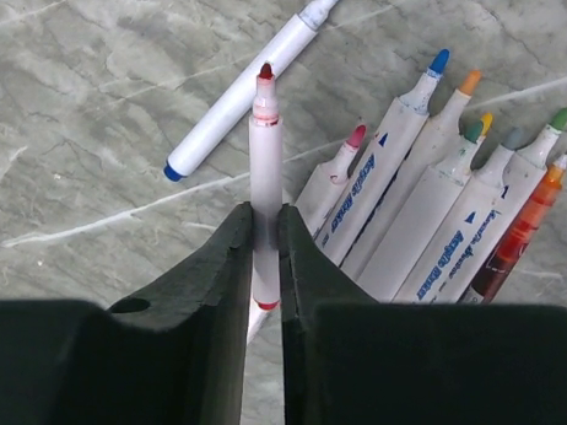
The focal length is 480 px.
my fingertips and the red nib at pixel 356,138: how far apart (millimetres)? 40
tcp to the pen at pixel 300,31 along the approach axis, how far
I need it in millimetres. 41
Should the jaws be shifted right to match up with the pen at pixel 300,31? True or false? true
